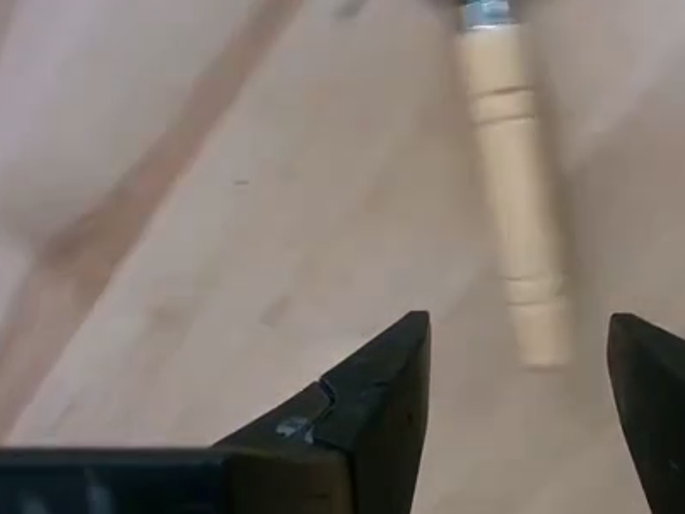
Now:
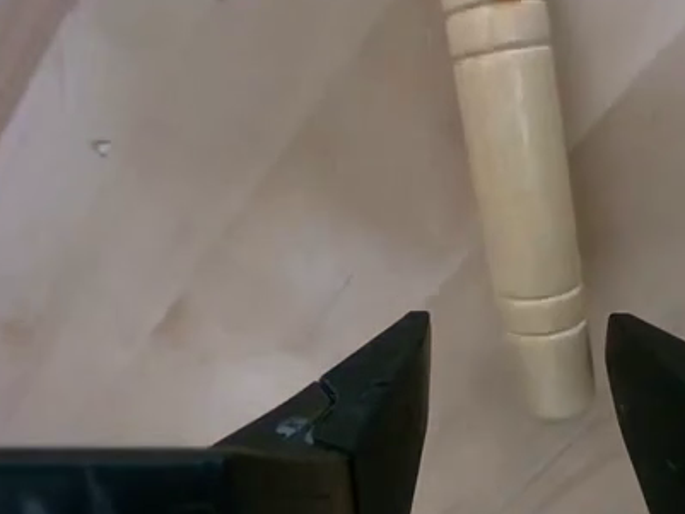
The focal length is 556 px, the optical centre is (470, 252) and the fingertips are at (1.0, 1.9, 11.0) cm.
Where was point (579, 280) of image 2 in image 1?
[560, 271]
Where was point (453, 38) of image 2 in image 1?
[474, 113]
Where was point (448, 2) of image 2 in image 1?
[469, 91]
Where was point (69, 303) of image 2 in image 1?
[206, 295]
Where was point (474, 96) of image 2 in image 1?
[486, 149]
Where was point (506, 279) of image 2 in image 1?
[511, 267]
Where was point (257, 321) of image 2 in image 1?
[336, 309]
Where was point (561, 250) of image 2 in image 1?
[547, 246]
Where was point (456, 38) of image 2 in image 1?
[476, 113]
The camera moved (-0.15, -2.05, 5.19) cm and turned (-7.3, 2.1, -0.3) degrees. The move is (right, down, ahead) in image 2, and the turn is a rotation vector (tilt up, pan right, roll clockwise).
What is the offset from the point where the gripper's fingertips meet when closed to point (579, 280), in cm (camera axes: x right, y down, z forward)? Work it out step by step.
Same point in image 1: (560, 271)
Lens distortion: small
Corrected for the turn = (560, 271) rotated by (7.3, -2.1, 0.3) degrees = (540, 200)
Shift in y = 200 - 280 = -80 px
Pixels from centre = 200 - 252 = -52 px
Depth = (focal length × move down - pixels from centre × move ahead) / shift = (556 × (-2.05) - (-52) × 5.19) / (-80) = (-1139.8 - (-269.88)) / (-80) = -869.92 / (-80) = 10.9 cm
Right of the camera = (x - centre x) × depth / focal length = (579 - 470) × 10.9 / 556 = 2.1 cm
Down from the camera = (y - centre y) × depth / focal length = (280 - 252) × 10.9 / 556 = 0.5 cm
From the fingertips = (right, down, depth) - fingertips = (2.1, 0.5, 10.9) - (1.0, 1.9, 11.0) = (1.1, -1.4, -0.1) cm
Between the fingers? maybe
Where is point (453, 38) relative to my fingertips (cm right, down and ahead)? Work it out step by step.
Same point in image 1: (474, 113)
Lens distortion: small
Corrected for the turn = (474, 113) rotated by (7.3, -2.1, 0.3) degrees = (454, 35)
Shift in y = 35 - 38 = -3 px, too small to triangulate
Estimated depth ≈ 9.3 cm
Right of the camera = (x - centre x) × depth / focal length = (453 - 470) × 9.3 / 556 = -0.3 cm
Down from the camera = (y - centre y) × depth / focal length = (38 - 252) × 9.3 / 556 = -3.6 cm
From the fingertips = (right, down, depth) - fingertips = (-0.3, -3.6, 9.3) - (1.0, 1.9, 11.0) = (-1.3, -5.5, -1.7) cm
Between the fingers? no
